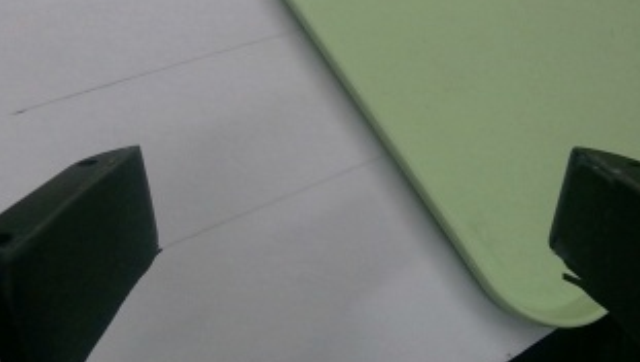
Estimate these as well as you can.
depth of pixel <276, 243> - 19.0cm.
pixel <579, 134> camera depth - 23.6cm.
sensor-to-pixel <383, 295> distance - 18.6cm.
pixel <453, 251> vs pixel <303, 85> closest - Pixel <453, 251>.
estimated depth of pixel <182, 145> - 20.6cm.
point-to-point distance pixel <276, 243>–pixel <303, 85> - 8.8cm.
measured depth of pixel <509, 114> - 23.6cm.
